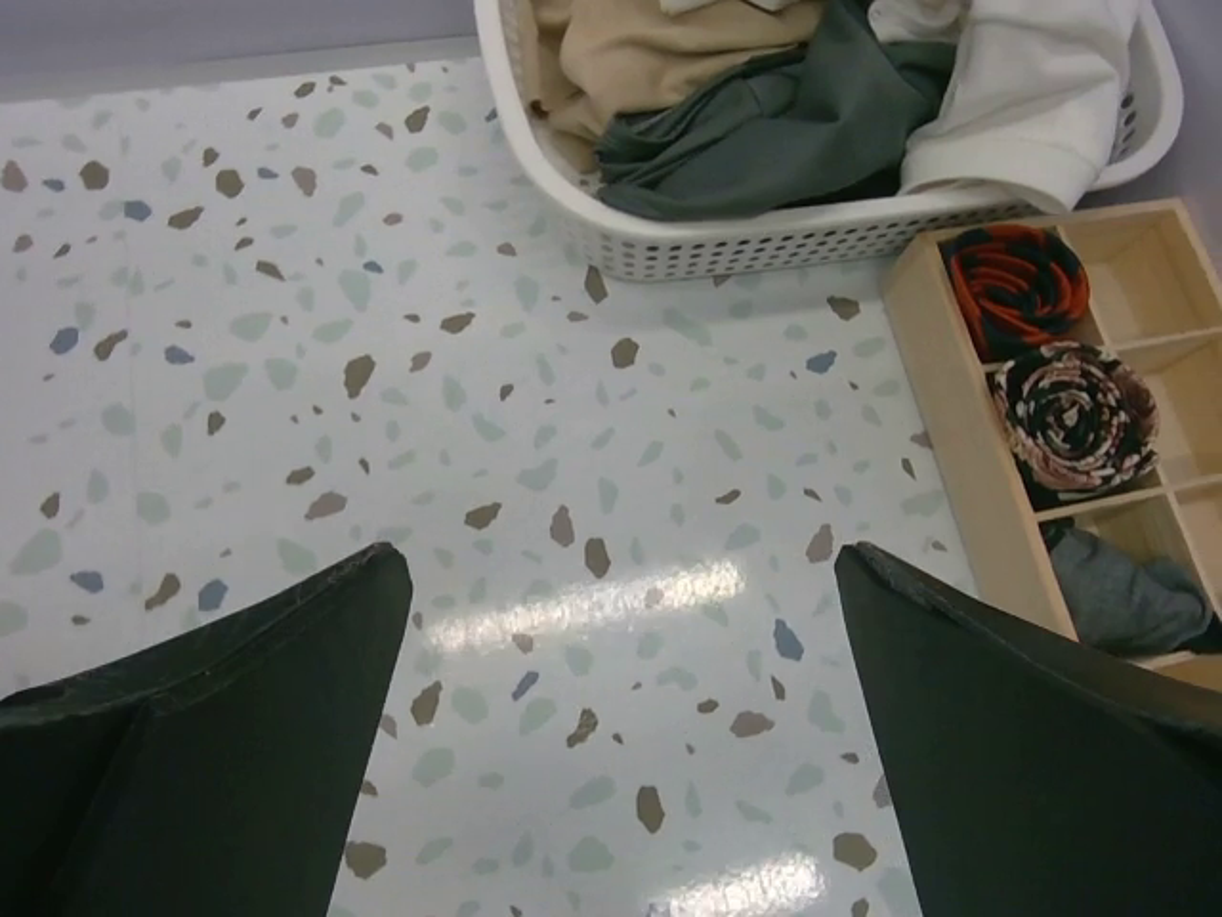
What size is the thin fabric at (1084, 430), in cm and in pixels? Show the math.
Physical size ≈ 7.4 cm
Edges: (1050, 345), (1109, 490)
Size in the image = √((1109 − 1050)² + (490 − 345)²) = 157 px
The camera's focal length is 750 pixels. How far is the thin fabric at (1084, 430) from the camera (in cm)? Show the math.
Depth = focal length × physical size ÷ size in the image = 750 × 7.4 ÷ 157 = 35.4 cm
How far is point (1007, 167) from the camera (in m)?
0.327
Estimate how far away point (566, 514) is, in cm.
37.9
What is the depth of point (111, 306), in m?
0.386
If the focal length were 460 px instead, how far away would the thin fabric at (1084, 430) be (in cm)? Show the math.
Depth = focal length × physical size ÷ size in the image = 460 × 7.4 ÷ 157 = 21.7 cm
